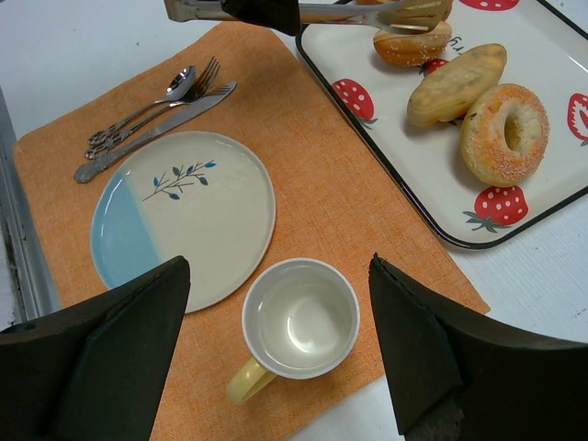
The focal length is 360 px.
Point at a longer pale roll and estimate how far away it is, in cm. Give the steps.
Position in the image: (457, 83)
Endpoints: (408, 117), (507, 57)
Size in the image = √((507 - 408)² + (117 - 57)²) = 116 px
True size ≈ 12.3 cm
Depth = focal length × true size / size in the image = 360 × 12.3 / 116 = 38.2 cm
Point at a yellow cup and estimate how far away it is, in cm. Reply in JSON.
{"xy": [299, 322], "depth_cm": 33.0}
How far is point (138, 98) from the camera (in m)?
0.458
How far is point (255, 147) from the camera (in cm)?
41.2
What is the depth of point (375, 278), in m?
0.140
